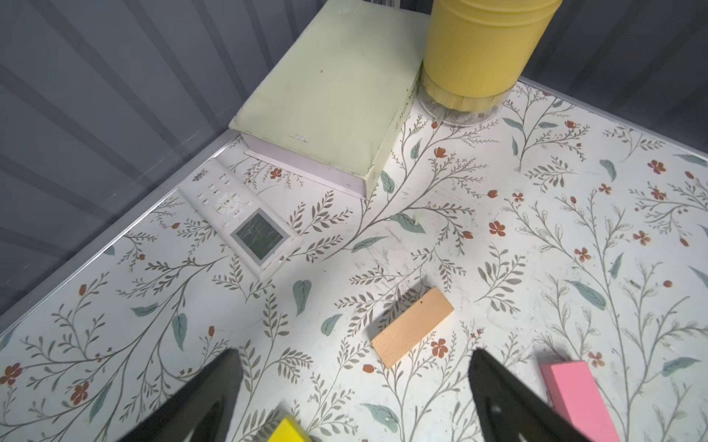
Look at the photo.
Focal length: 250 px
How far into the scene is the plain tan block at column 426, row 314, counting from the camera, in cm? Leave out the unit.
21.8
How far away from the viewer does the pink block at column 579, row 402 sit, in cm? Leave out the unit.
18.6
